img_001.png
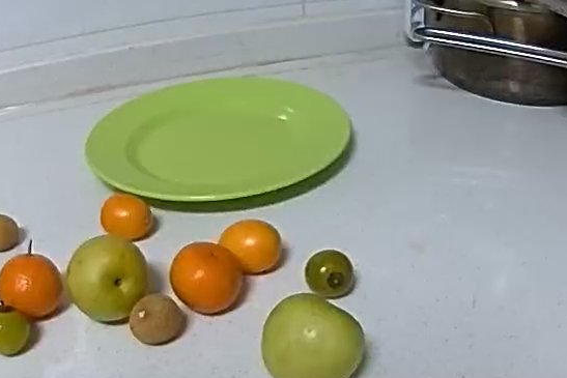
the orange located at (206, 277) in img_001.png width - 1.7 in.
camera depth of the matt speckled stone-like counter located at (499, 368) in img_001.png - 12.5 in.
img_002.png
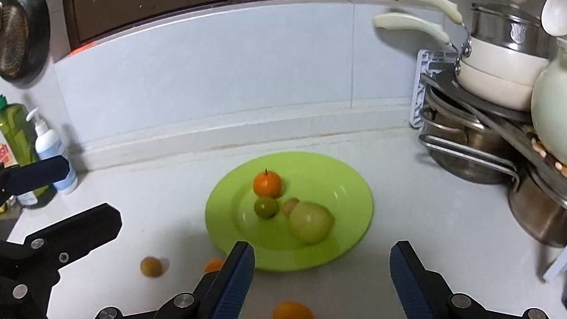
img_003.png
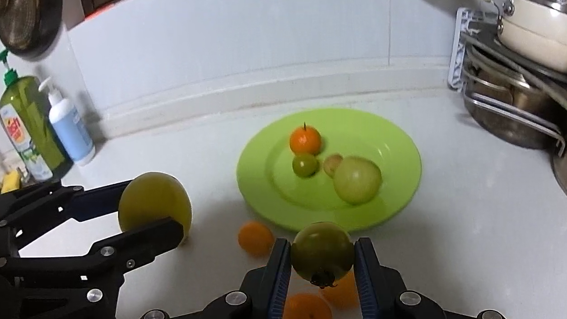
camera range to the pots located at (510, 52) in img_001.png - 21.3 in.
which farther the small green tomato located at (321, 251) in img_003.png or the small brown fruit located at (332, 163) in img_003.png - The small brown fruit.
